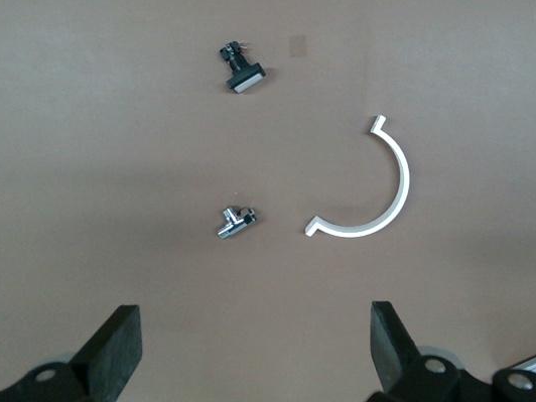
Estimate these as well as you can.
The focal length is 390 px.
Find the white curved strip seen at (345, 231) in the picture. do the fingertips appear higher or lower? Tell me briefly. The fingertips are lower in the picture.
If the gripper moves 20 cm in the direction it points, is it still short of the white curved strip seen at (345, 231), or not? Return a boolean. true
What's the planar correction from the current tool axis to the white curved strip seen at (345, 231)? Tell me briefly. Go 9.8 cm right and 6.6 cm down.
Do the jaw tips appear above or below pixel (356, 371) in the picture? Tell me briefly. The jaw tips appear above pixel (356, 371) in the picture.
